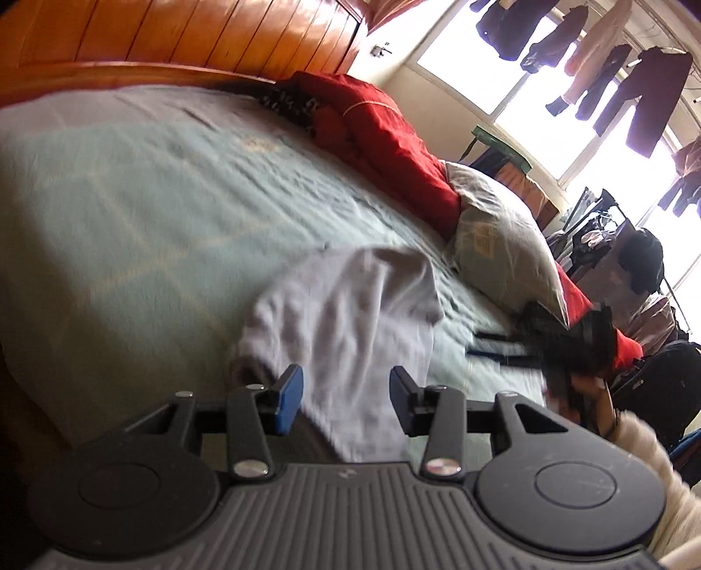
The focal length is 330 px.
farther one between the grey garment at pixel (x=345, y=316) and the red quilt at pixel (x=381, y=140):
The red quilt.
sensor-to-pillow at pixel (x=500, y=245) distance:
744 millimeters.
measured depth of pixel (x=599, y=112):
1318 millimeters.
range to pixel (x=285, y=50):
810 millimeters.
range the grey garment at pixel (x=345, y=316) to the red quilt at pixel (x=381, y=140):
664 millimeters.
direct distance the pillow at pixel (x=500, y=245)–pixel (x=599, y=112):
1656 millimeters.
